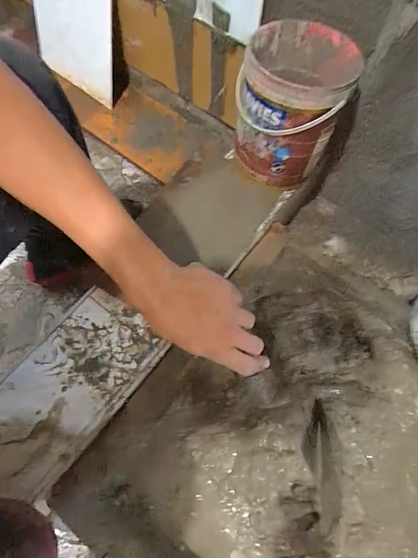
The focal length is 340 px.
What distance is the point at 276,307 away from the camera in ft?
2.091

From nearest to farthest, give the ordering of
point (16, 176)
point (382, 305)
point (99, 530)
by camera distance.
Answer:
point (16, 176)
point (99, 530)
point (382, 305)

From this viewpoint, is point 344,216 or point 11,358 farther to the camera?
point 344,216

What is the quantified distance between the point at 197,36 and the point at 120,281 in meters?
0.722

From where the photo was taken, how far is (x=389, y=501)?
18.63 inches

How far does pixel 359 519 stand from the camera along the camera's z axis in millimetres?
464

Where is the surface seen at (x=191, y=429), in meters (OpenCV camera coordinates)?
(-0.029, 0.248, 0.557)

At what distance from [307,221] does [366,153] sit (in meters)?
0.200

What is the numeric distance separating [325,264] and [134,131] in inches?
28.47

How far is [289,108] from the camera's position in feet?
1.625

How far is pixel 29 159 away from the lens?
26.7 centimetres

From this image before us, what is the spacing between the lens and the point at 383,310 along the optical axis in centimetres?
61.8

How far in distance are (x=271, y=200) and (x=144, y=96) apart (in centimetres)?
65.7

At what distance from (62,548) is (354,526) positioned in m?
0.446

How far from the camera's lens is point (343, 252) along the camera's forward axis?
0.796m

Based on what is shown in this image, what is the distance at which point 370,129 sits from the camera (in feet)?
2.091

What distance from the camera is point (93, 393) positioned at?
0.487 metres

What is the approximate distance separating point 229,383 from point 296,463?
6.16 inches

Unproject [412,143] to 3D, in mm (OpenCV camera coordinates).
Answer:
(369, -245, 612)

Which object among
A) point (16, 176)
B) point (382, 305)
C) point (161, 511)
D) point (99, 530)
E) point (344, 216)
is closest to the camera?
point (16, 176)

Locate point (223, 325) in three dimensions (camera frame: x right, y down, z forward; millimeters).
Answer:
(15, 48, 352)

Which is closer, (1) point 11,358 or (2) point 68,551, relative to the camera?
(2) point 68,551

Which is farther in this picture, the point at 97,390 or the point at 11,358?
the point at 11,358
